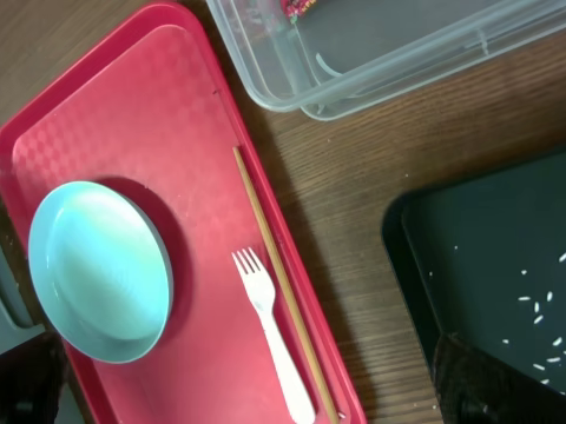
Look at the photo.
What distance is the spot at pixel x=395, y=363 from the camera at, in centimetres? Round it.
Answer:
Its depth is about 29 centimetres.
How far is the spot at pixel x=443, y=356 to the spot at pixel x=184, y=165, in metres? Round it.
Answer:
0.27 metres
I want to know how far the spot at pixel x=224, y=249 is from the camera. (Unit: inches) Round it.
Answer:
Estimated at 13 inches.
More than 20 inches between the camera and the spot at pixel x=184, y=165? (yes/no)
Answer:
no
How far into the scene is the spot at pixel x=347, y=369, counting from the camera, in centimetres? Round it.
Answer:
The depth is 31 centimetres.
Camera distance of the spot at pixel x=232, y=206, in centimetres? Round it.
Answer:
Maybe 32 centimetres.
